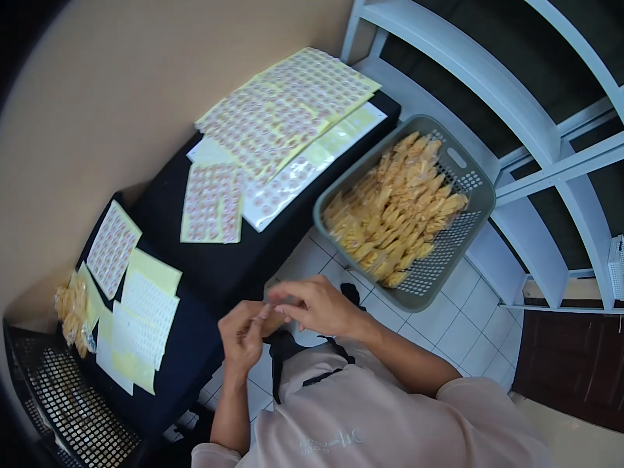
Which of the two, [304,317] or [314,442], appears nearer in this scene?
[314,442]

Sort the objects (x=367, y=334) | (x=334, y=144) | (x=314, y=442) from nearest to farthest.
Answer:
(x=314, y=442) < (x=367, y=334) < (x=334, y=144)

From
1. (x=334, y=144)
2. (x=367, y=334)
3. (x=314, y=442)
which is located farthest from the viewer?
(x=334, y=144)

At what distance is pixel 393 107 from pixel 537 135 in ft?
1.639

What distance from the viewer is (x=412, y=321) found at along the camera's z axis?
1.346m

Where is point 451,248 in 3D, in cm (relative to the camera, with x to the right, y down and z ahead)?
(47.1, 4.7, 72.0)

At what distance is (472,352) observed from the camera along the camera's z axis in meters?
1.308

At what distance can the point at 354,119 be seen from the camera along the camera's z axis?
0.618m

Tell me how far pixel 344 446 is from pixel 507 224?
4.003 feet

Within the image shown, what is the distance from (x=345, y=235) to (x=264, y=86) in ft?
1.729

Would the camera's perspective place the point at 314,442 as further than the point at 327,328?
No

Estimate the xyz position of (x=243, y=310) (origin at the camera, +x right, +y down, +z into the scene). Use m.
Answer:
(-0.101, 0.108, 0.326)

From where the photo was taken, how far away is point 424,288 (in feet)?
2.204

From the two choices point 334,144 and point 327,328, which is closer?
point 327,328

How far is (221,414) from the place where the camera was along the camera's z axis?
1.003 ft

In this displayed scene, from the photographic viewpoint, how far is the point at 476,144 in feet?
3.023

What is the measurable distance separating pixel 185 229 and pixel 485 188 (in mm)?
966

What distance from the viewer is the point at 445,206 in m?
0.770

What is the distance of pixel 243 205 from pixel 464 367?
178.9cm

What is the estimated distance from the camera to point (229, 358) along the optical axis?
0.315 meters

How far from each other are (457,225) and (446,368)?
0.632 metres

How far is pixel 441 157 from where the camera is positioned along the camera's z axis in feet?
2.578

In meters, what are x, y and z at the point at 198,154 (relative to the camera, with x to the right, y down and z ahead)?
(-0.320, -0.220, 0.592)
